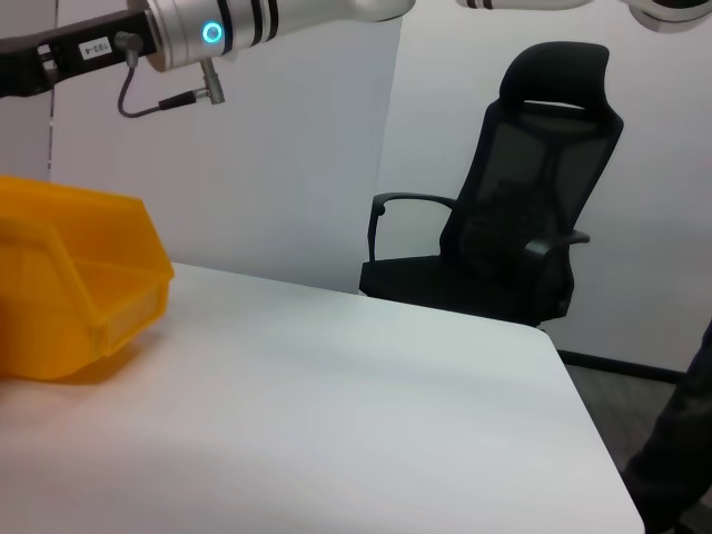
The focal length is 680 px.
[request] I want to know how far the trash can @ 67,284 is from the camera. (in centimetres) Use a full sentence.
[reply] Looking through the camera, the trash can @ 67,284 is about 45.6 cm away.
[request] distance from the black office chair @ 501,238 to the trash can @ 67,284 in centimetres? Use a full sentence.
[reply] The vector from the black office chair @ 501,238 to the trash can @ 67,284 has a length of 190.4 cm.
[request] How far away from the viewer does the point at 80,354 sit in centimetres? Use a full sentence.
[reply] Looking through the camera, the point at 80,354 is about 47.3 cm away.
[request] how far is the point at 322,511 from the point at 138,168 in real life
(in centimetres) Use a full sentence.
[reply] The estimated distance from the point at 322,511 to the point at 138,168 is 57.5 cm.
[request] Where along the depth axis is the black office chair @ 501,238, counting from the camera in centimetres? Use a full sentence.
[reply] The black office chair @ 501,238 is at a depth of 222.8 cm.
[request] which is nearer, the point at 322,511 or the point at 138,168
Use a full sentence.
[reply] Between the point at 322,511 and the point at 138,168, the one more in the foreground is the point at 322,511.
